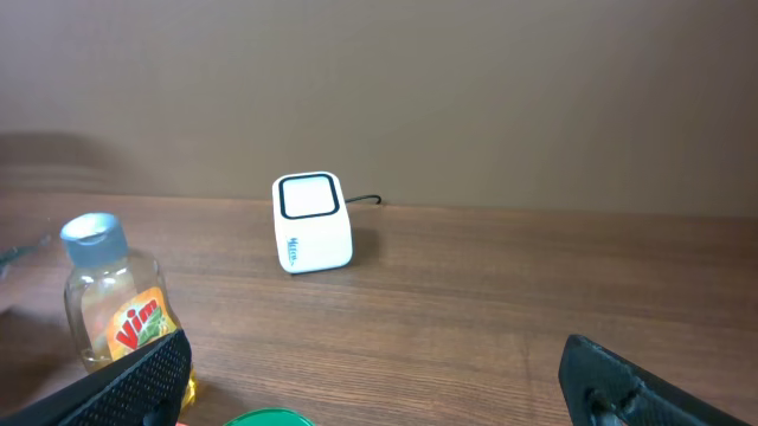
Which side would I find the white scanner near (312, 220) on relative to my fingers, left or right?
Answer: From what I can see, left.
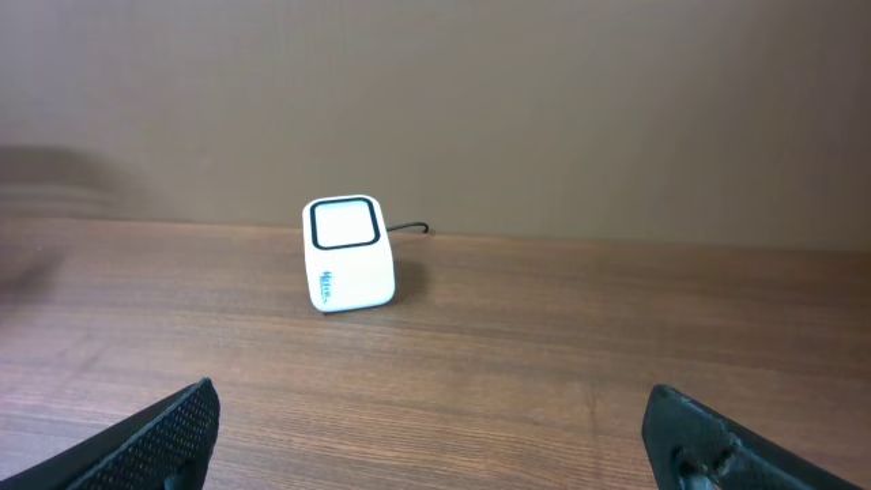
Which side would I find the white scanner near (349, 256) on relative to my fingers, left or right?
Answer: From what I can see, left.
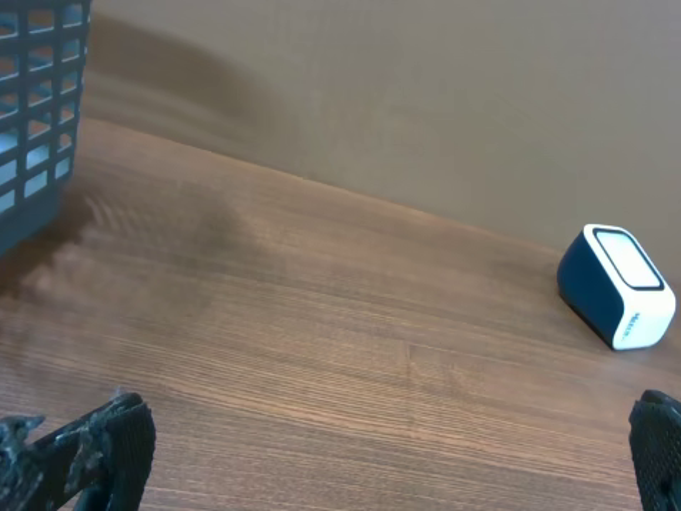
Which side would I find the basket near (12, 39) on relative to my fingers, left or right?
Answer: From what I can see, left.
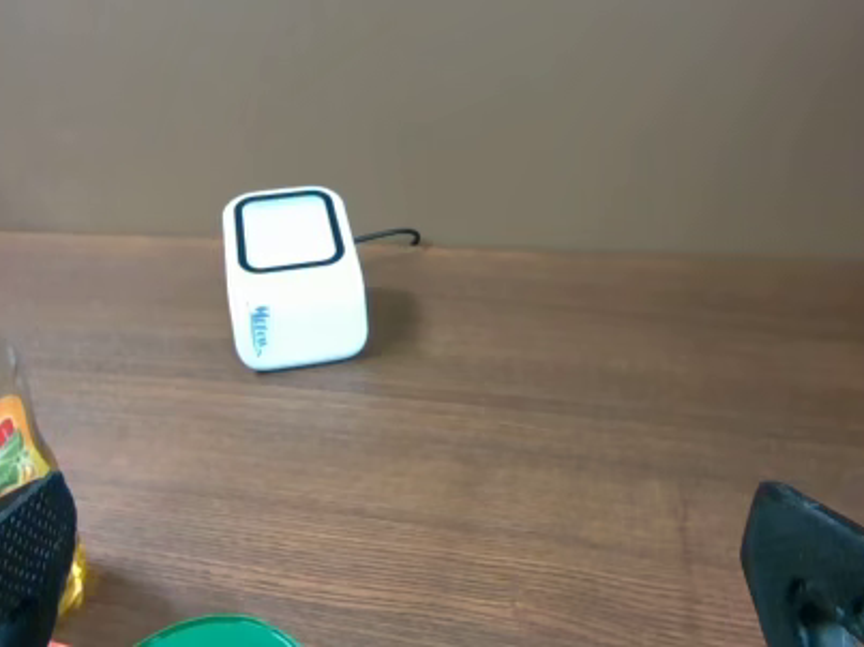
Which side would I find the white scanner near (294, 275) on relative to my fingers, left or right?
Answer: From what I can see, left.
